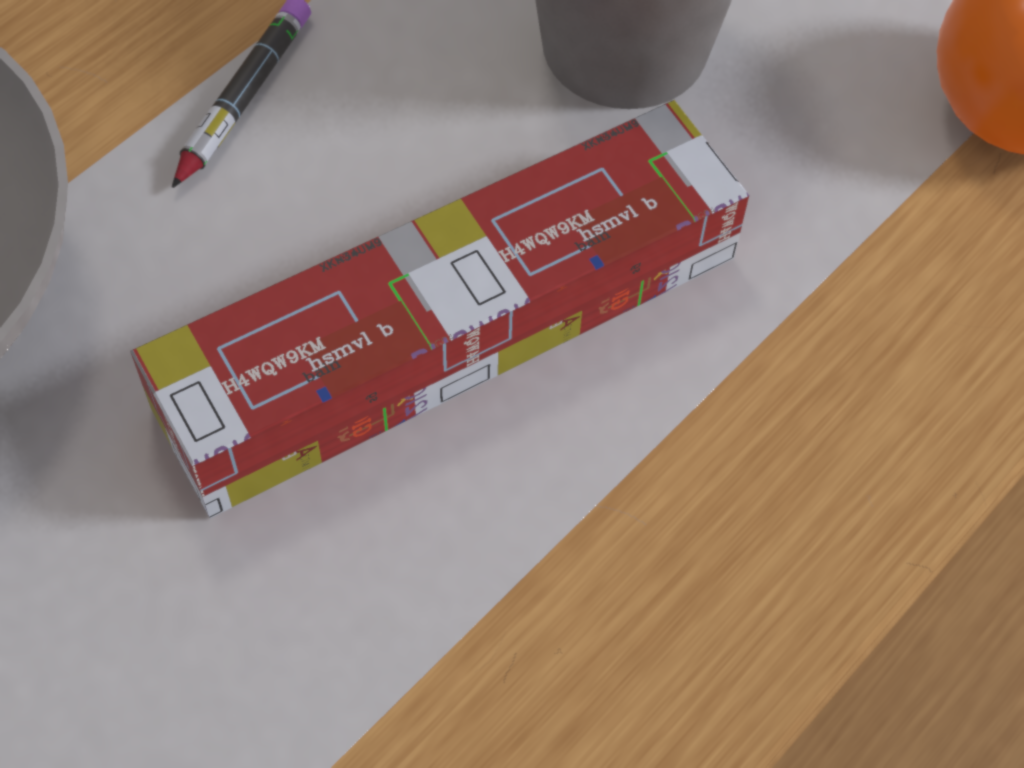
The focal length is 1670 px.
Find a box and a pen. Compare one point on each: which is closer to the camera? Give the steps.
Box: at (439, 305), depth ≈ 53.0 cm
Pen: at (241, 89), depth ≈ 60.8 cm
Comparison: 53.0 < 60.8
Answer: box
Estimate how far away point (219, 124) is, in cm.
60.1
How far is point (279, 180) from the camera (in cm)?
60.1
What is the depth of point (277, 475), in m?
0.54
